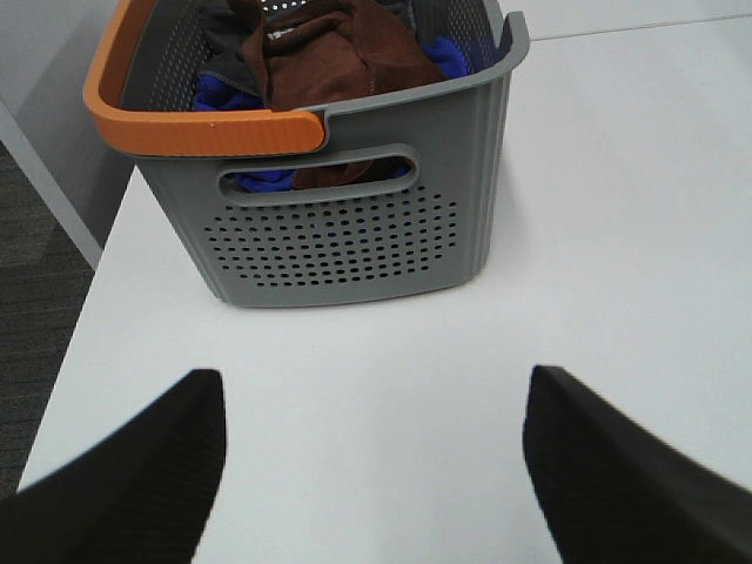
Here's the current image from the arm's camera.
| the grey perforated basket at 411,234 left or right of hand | right |
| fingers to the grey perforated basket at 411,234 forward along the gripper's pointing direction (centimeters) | 28 |
